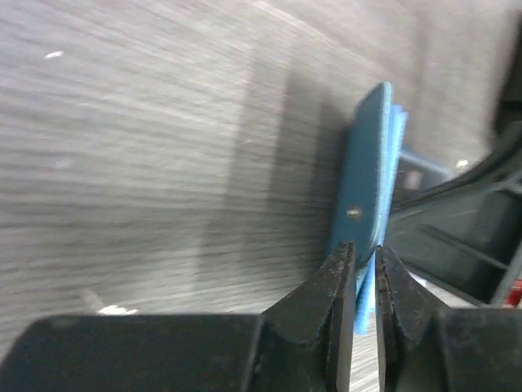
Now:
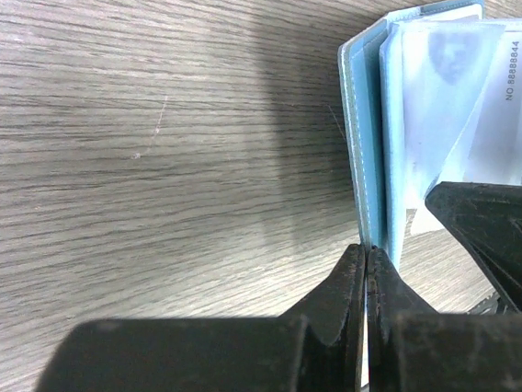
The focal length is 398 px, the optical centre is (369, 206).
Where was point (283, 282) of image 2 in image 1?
hidden
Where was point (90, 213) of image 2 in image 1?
[215, 176]
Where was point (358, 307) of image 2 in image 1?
on the gripper
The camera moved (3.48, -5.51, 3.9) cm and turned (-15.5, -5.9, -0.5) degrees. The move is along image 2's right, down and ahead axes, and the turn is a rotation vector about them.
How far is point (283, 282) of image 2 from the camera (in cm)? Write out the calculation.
Same point in image 1: hidden, so can't triangulate
Estimated depth ≈ 17.8 cm
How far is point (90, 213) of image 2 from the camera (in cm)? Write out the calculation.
Same point in image 1: (215, 176)
Lens distortion: small
Corrected for the turn = (215, 176) rotated by (15.5, 5.9, 0.5) degrees = (254, 64)
Parallax in x = 254 - 90 = 164 px
Pixels from centre = 254 - 369 = -115 px
Depth = (focal length × move right - pixels from centre × move ahead) / parallax = (398 × 3.48 - (-115) × 3.9) / 164 = (1385.04 - (-448.5)) / 164 = 1833.54 / 164 = 11.2 cm
